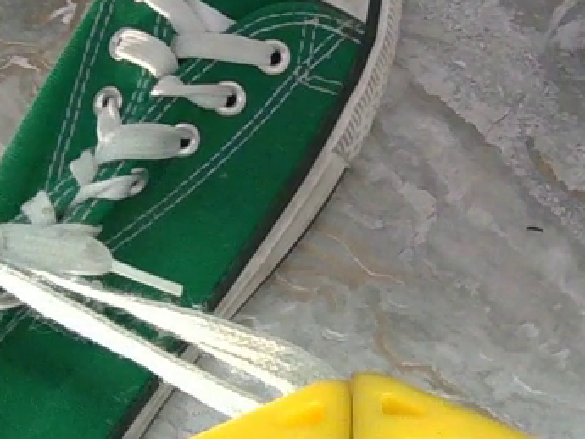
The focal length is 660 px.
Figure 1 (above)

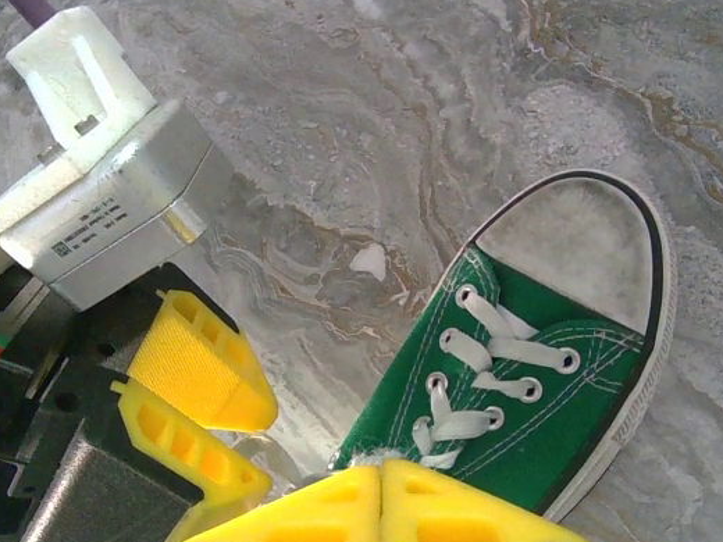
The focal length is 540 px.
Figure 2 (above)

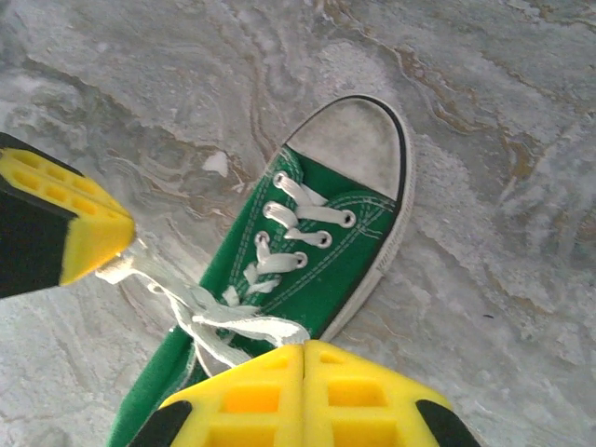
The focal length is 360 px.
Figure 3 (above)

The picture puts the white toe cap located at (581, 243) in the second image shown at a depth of 19.7 centimetres.
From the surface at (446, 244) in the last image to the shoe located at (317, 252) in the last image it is 7.9 centimetres.
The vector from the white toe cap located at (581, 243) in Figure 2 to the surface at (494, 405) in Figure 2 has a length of 6.7 centimetres.
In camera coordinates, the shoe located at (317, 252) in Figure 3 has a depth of 19.6 centimetres.
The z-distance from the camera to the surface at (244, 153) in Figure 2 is 34.6 centimetres.
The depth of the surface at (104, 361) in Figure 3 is 24.2 centimetres.
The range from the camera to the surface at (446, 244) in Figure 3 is 21.3 centimetres.
